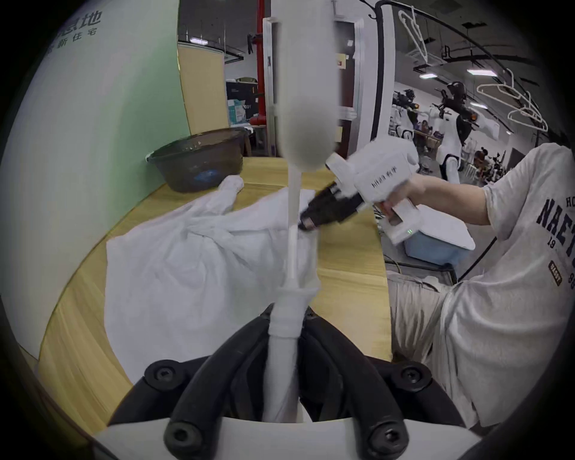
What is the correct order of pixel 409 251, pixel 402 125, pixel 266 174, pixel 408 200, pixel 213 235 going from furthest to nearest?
pixel 402 125 → pixel 409 251 → pixel 266 174 → pixel 213 235 → pixel 408 200

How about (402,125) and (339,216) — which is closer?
(339,216)

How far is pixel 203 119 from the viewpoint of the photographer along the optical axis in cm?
72.6

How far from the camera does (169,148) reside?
1.724 feet

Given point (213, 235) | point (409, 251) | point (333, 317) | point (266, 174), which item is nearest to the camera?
point (333, 317)

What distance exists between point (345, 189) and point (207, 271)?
26.3 cm

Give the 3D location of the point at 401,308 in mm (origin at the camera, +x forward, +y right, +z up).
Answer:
(314, 265, -183)

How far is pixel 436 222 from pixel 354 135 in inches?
36.61

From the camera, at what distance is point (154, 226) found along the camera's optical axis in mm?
348

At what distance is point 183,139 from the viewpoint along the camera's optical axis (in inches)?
22.69

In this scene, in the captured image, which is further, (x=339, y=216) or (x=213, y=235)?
(x=213, y=235)

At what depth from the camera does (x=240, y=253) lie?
0.968ft

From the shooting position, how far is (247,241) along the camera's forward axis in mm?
315

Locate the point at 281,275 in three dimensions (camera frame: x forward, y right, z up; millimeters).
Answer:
(264, -10, -72)

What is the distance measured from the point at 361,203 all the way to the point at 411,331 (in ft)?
1.066

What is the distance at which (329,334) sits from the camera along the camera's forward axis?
7.2 cm

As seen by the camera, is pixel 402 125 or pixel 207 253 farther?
pixel 402 125

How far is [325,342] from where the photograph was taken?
0.067m

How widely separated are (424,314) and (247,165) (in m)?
0.765

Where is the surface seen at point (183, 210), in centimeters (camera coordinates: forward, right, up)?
(35.0, -24.3, 4.8)

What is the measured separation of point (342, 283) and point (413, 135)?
320.4 cm

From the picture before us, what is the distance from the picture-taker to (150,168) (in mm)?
493

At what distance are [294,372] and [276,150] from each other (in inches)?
55.55
